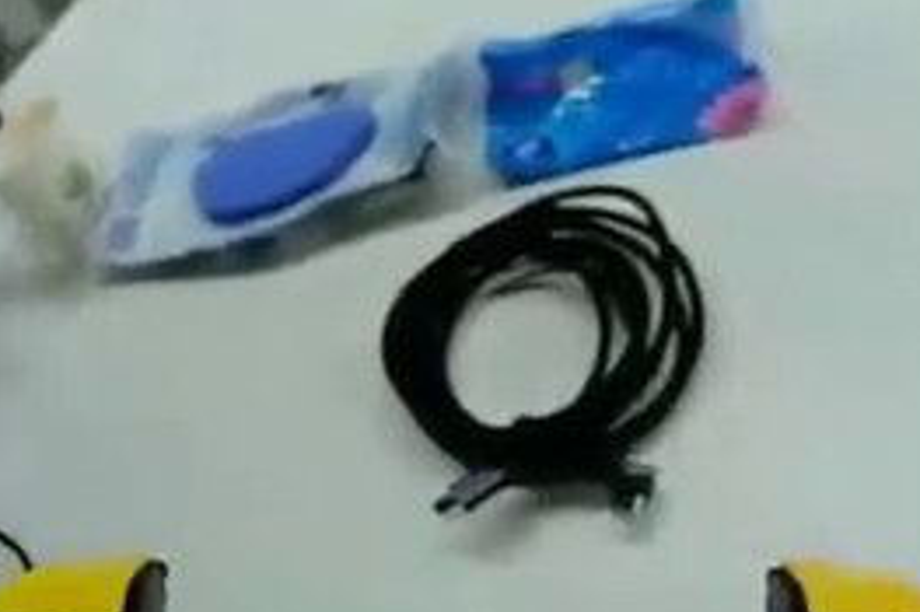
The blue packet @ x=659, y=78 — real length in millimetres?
123 millimeters.
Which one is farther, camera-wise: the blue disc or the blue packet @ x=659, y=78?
The blue disc.
